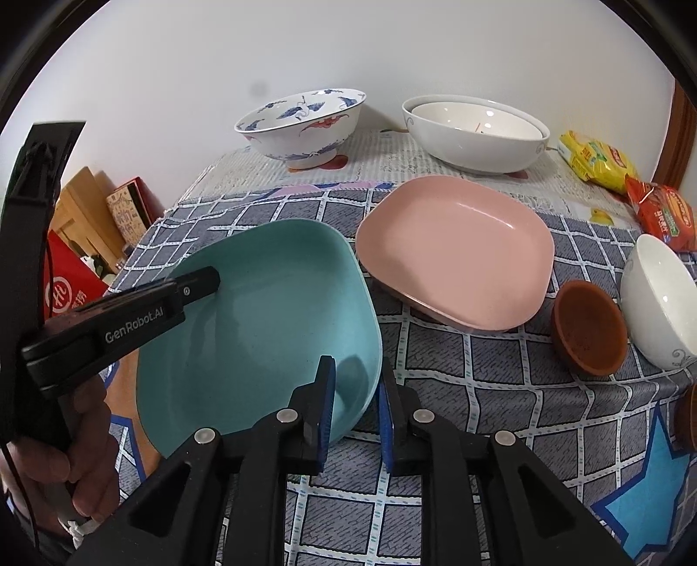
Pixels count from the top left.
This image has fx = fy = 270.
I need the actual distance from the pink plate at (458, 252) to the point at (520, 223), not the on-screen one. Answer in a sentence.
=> distance from the pink plate at (458, 252) to the point at (520, 223) is roughly 6.9cm
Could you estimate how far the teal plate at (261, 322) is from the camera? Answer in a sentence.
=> From the viewpoint of this photo, the teal plate at (261, 322) is 16.7cm away.
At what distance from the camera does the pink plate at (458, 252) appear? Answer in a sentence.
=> The pink plate at (458, 252) appears at a camera distance of 19.7cm.
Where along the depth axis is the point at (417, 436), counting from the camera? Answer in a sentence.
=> The point at (417, 436) is at a depth of 7.2cm.
